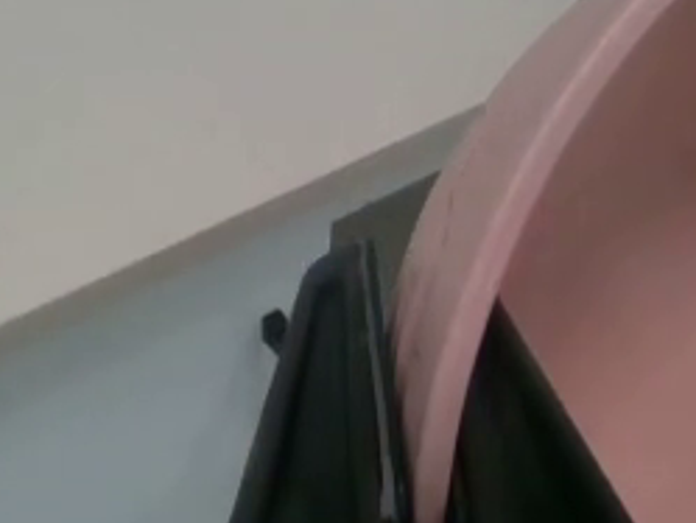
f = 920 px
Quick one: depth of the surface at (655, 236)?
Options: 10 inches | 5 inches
5 inches

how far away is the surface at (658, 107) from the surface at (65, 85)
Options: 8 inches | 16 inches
16 inches

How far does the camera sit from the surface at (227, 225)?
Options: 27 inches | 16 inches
16 inches

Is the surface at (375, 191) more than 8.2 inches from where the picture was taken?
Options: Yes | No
Yes

